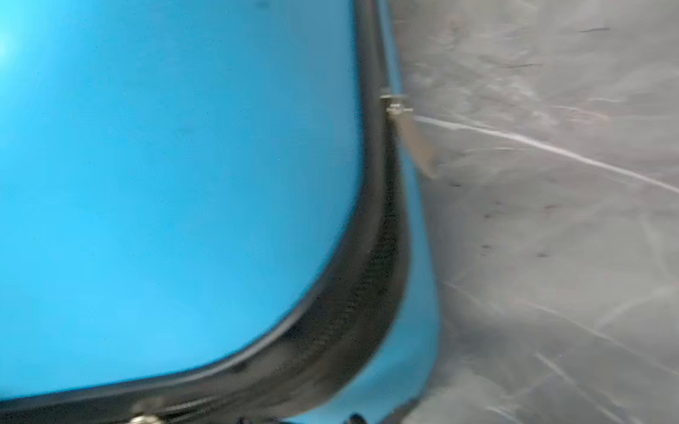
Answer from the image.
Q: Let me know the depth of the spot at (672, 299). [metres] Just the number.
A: 0.170
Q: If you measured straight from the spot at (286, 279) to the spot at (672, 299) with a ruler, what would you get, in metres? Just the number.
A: 0.167
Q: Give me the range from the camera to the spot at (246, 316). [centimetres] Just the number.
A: 7.6
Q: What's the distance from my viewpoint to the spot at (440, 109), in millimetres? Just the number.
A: 283
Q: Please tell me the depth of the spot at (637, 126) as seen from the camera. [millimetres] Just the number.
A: 218
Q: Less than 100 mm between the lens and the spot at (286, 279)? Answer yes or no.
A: yes
